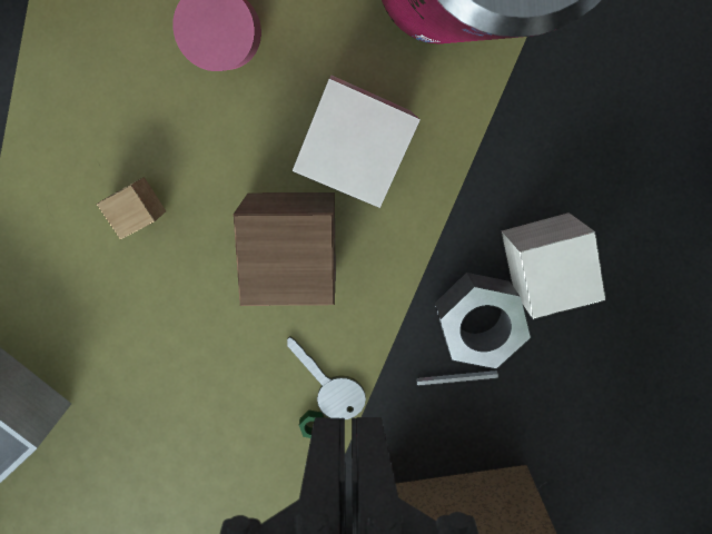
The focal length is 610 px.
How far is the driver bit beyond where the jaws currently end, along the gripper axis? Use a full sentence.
Along the tool axis, the driver bit sits beyond the tool tip by 0.138 m.
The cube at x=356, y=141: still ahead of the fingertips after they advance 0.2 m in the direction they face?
no
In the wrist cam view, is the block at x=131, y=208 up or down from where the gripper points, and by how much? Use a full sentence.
From the hand camera's perspective, the block at x=131, y=208 is offset from the gripper centerline by 0.036 m up.
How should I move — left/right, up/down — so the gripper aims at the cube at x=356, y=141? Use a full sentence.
Relative to where the gripper currently aims, the cube at x=356, y=141 lies 0.004 m to the right and 0.068 m up.
